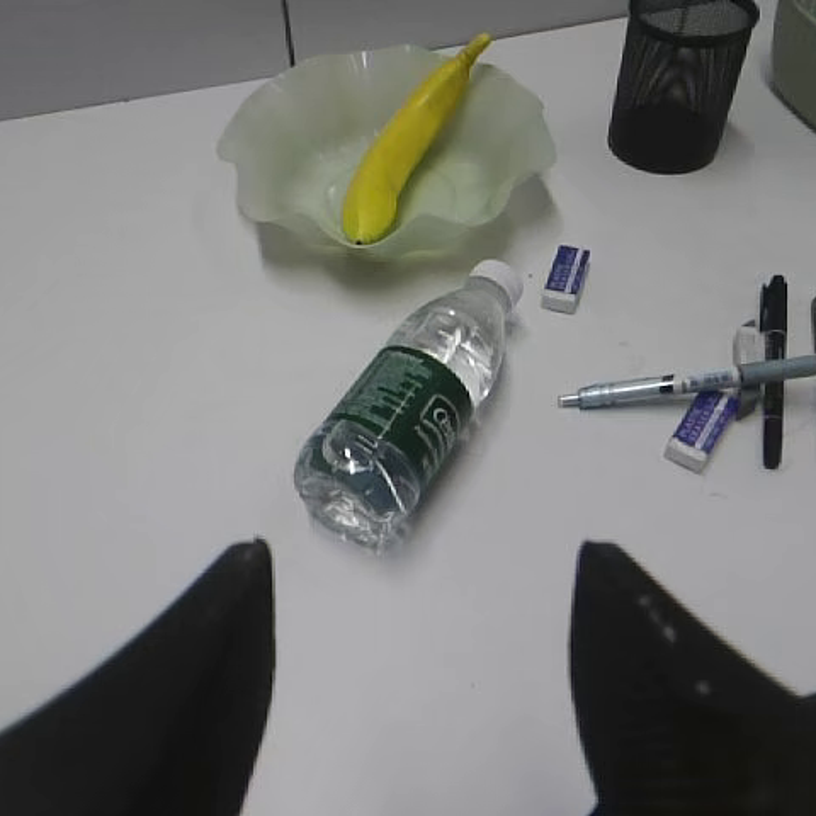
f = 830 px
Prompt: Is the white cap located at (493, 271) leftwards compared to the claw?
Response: No

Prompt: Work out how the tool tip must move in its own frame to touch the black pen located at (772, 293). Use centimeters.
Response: right by 21 / down by 6 / forward by 38

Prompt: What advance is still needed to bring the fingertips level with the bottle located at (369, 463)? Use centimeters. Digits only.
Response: 22

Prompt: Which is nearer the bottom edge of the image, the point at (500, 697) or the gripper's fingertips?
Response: The point at (500, 697)

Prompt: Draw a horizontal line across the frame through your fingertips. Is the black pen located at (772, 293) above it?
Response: Yes

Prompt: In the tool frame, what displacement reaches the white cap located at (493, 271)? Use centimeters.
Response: right by 4 / down by 4 / forward by 33

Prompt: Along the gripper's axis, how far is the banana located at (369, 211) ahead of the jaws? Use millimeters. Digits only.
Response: 414

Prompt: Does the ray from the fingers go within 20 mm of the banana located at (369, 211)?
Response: No

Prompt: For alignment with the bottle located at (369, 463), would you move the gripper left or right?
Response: left

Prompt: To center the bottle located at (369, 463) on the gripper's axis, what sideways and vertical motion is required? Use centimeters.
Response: left by 2 / down by 9

